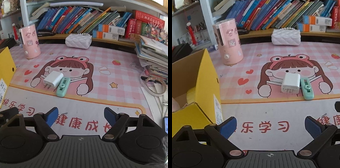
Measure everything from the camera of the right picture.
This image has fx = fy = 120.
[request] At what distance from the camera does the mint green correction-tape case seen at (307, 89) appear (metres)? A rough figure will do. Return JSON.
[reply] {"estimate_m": 0.26}
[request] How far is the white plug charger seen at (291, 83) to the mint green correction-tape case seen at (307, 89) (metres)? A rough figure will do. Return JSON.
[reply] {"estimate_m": 0.04}
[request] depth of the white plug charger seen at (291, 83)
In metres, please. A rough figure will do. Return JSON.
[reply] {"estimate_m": 0.27}
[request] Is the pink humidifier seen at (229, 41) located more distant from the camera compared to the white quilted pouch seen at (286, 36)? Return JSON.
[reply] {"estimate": false}
